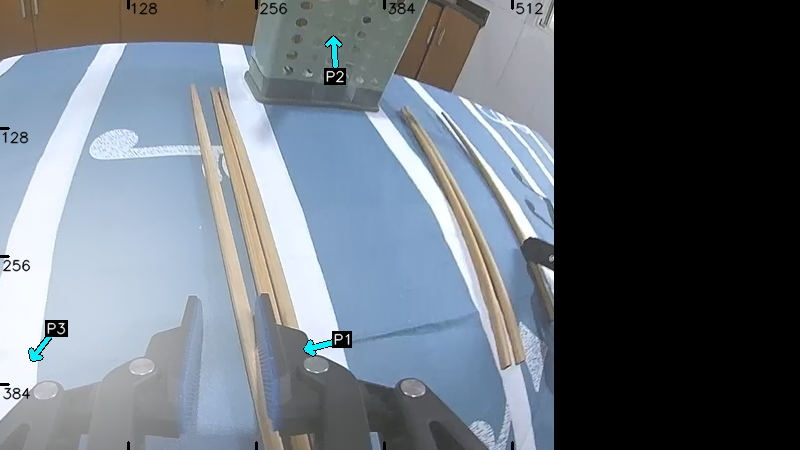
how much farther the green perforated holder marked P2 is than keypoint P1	13.3 cm
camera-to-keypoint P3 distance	9.4 cm
